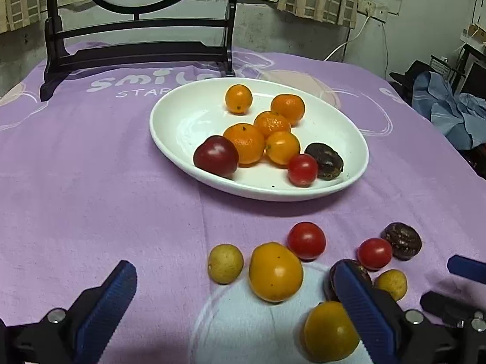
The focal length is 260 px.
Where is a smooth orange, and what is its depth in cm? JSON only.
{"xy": [282, 145], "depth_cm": 25.1}
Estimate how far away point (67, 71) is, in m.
0.40
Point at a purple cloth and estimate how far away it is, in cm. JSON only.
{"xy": [59, 189], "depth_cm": 21.4}
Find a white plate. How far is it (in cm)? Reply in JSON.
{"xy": [191, 113], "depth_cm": 32.4}
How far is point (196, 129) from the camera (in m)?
0.31
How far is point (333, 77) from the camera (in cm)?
49.7
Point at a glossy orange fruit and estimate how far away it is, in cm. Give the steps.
Position in the image: (245, 136)
Opposite edges: (236, 124), (257, 161)
Size in the image = √((257 - 236)² + (161 - 124)²) = 43 px
True size ≈ 4.2 cm
Depth = focal length × true size / size in the image = 260 × 4.2 / 43 = 25.4 cm
